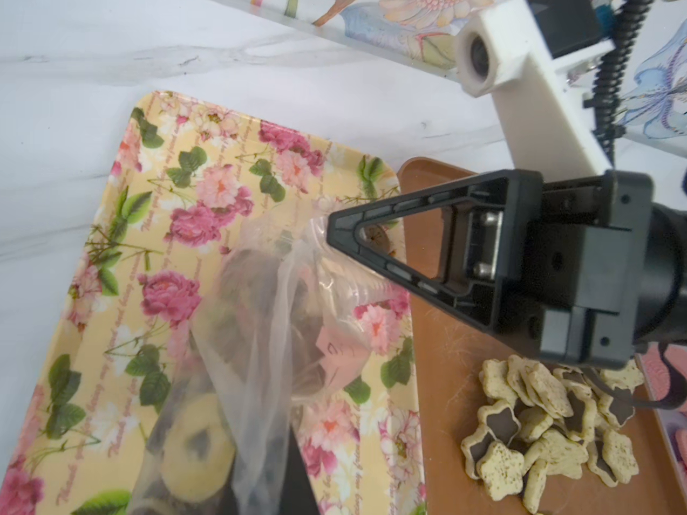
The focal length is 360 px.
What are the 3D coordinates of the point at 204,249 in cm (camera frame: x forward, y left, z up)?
(22.4, 9.1, 0.5)

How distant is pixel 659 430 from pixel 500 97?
29.6 cm

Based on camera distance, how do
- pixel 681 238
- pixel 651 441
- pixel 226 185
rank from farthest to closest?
1. pixel 651 441
2. pixel 226 185
3. pixel 681 238

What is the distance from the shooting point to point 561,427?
285 mm

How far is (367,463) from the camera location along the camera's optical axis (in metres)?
0.234

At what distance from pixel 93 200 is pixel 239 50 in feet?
0.610

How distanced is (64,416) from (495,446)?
0.811 feet

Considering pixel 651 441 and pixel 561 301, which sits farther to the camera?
pixel 651 441

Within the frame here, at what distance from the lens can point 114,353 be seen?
7.17 inches

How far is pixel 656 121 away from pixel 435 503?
0.619 metres

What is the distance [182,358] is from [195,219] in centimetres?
8.4

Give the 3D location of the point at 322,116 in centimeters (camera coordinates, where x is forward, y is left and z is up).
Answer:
(32.2, 2.0, 12.0)

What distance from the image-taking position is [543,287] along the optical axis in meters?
0.157

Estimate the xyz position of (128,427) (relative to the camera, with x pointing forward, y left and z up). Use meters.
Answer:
(0.176, 0.111, -0.082)

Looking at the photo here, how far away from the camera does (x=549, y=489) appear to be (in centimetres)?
29.0

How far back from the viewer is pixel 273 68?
1.034ft

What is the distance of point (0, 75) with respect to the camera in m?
0.197

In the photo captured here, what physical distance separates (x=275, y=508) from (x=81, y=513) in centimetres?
15.8

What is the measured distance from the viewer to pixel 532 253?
0.163 m

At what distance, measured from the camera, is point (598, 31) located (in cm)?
17.0

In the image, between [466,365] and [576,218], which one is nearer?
[576,218]

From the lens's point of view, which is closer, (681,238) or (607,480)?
(681,238)

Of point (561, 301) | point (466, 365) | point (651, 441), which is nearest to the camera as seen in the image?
point (561, 301)
